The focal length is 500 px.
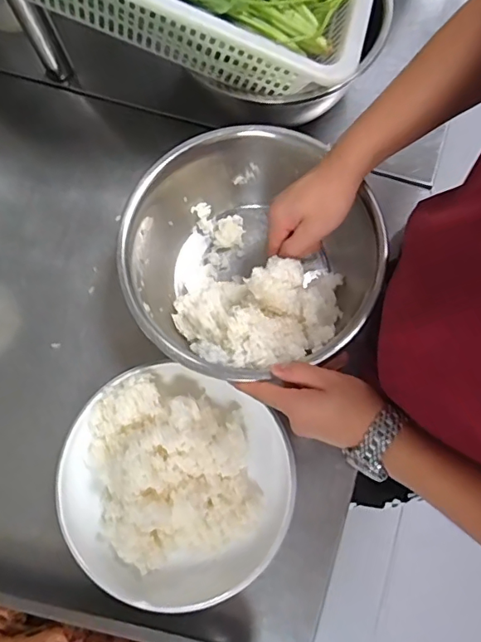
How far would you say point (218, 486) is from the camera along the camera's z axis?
0.516 metres

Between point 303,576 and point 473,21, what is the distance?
56.3cm

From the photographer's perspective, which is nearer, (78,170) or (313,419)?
(313,419)

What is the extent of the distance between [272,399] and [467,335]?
0.189 metres

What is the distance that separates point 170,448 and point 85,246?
0.293 m

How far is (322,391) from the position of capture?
0.448 meters

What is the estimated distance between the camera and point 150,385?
53.8 centimetres

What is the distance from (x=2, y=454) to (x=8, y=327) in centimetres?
15.3

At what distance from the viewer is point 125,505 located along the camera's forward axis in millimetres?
495

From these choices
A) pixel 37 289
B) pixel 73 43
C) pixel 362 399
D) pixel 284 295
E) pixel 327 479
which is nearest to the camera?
pixel 362 399

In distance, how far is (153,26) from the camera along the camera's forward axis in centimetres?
50.6

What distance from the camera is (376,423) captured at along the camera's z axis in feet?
1.400

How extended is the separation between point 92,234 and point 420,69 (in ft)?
1.373

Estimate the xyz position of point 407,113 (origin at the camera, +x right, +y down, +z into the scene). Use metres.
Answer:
(0.153, -0.190, 0.459)

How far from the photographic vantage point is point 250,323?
19.66 inches

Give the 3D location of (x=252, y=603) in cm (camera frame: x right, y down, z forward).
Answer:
(1.3, 29.9, 53.1)

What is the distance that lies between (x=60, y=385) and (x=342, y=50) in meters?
0.487

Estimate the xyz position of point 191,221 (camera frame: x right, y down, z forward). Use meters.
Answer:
(-0.060, -0.123, 0.624)

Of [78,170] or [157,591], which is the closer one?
[157,591]

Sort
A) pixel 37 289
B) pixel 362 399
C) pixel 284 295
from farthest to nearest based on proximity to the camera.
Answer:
pixel 37 289, pixel 284 295, pixel 362 399

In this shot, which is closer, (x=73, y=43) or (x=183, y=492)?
(x=183, y=492)

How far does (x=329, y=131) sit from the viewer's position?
0.695m

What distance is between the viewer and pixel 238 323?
0.500 metres
